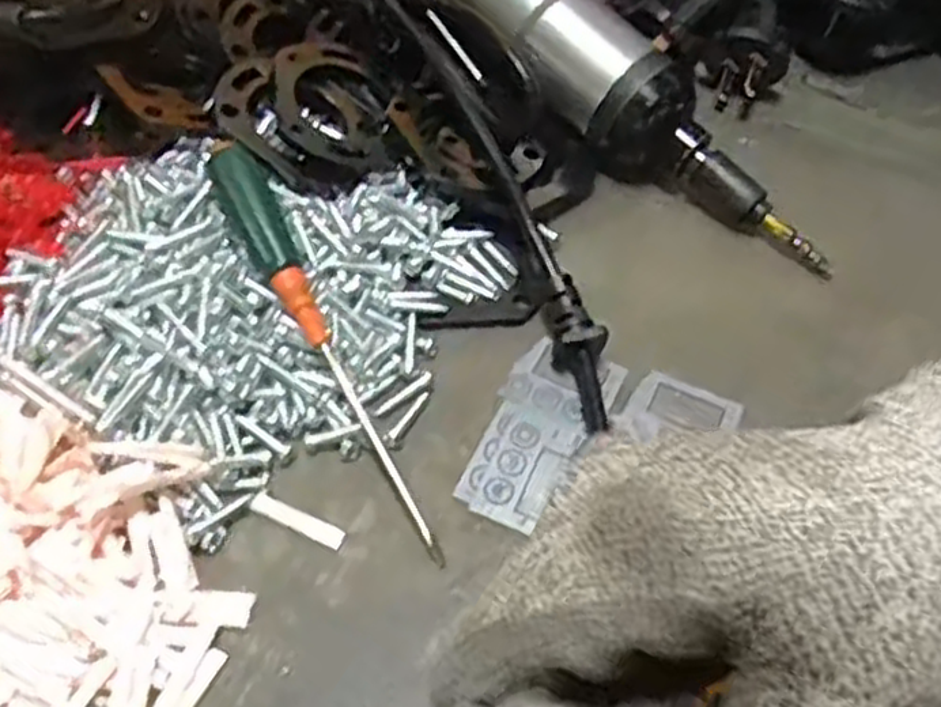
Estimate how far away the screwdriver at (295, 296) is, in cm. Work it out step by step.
Edge pixels: (241, 147), (433, 559)
True size across the line of sight ≈ 14.4 cm
Size in the image = √((433 − 241)² + (559 − 147)²) = 455 px
Focal length ≈ 940 px
Depth = focal length × true size ÷ size in the image = 940 × 14.4 ÷ 455 = 29.7 cm
